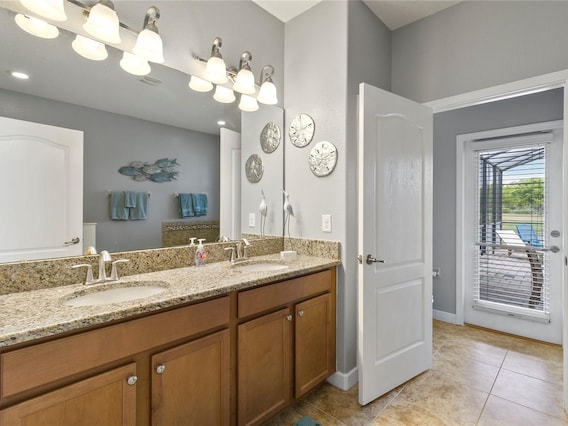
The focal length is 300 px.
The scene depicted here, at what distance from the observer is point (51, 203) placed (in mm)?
1481

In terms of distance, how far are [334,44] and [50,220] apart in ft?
6.92

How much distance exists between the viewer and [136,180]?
69.2 inches

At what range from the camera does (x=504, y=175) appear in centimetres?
303

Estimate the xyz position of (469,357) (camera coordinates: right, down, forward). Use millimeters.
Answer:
(1632, 1270, 2545)

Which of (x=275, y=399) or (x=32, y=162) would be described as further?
(x=275, y=399)

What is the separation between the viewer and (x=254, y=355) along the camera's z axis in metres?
1.60

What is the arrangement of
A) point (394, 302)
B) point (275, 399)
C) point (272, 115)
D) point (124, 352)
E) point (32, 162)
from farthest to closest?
point (272, 115)
point (394, 302)
point (275, 399)
point (32, 162)
point (124, 352)

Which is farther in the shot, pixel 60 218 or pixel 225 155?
pixel 225 155

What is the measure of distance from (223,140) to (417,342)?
2142 mm

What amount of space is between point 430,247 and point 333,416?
1.40 metres

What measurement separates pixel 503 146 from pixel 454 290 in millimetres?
1627

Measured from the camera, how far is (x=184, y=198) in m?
1.97

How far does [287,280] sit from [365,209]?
0.68 metres

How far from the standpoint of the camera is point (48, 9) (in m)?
1.40

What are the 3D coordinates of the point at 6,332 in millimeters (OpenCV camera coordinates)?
(-827, 357, 923)

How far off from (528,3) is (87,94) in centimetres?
283

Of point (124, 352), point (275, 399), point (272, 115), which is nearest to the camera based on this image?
point (124, 352)

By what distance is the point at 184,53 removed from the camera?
1930 mm

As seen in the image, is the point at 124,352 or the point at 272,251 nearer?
the point at 124,352

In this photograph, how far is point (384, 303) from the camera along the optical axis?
205 cm

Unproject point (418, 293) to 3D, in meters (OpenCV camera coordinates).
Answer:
(1.05, 0.63, 2.27)

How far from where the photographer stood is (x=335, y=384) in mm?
2183
